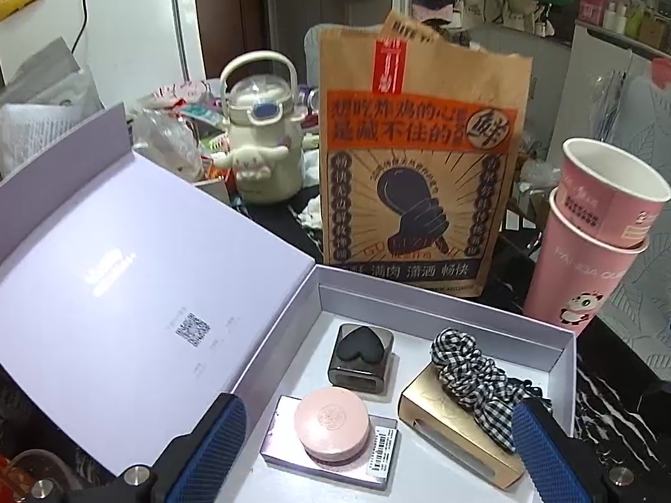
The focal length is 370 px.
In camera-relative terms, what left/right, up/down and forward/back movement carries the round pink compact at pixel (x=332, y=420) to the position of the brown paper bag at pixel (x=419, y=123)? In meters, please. Right 0.058 metres, up 0.199 metres, forward 0.005 metres
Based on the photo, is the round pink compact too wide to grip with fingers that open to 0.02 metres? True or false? True
